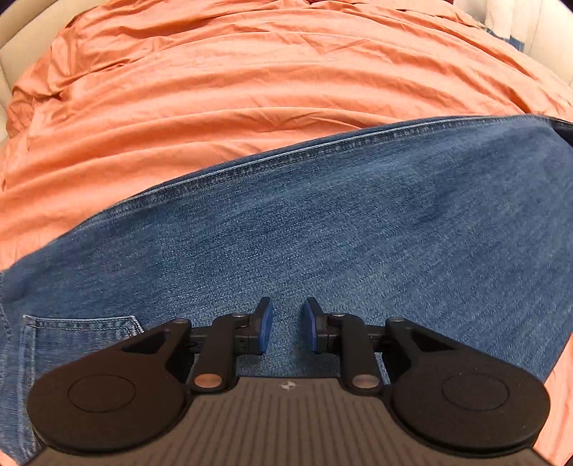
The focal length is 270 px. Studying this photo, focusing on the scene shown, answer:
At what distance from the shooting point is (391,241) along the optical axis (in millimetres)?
173

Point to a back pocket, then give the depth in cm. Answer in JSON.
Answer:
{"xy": [78, 341], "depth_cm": 14.0}

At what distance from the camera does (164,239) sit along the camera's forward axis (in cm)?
18.1

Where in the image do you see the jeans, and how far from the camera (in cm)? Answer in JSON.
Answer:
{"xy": [322, 222], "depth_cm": 18.2}

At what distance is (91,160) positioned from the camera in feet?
0.74

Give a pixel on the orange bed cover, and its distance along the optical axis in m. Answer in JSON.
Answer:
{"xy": [215, 90], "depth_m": 0.286}

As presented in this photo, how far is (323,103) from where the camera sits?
251 mm

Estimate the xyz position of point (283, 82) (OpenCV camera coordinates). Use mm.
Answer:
(-5, -193, 279)

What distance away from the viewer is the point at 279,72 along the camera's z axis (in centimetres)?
28.6

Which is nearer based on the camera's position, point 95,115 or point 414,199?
point 414,199

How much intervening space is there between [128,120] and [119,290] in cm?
22.7

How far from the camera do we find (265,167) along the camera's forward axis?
0.667ft

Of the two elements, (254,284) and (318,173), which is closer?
(254,284)

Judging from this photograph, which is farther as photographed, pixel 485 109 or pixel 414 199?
pixel 485 109

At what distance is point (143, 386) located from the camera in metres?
0.05

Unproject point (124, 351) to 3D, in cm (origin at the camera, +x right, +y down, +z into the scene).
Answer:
(-5.0, 3.3, 6.6)

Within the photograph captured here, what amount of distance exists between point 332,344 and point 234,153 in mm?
182

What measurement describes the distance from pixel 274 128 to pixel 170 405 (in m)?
0.24

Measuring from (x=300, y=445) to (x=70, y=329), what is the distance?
0.19 metres

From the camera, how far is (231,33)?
1.334 ft
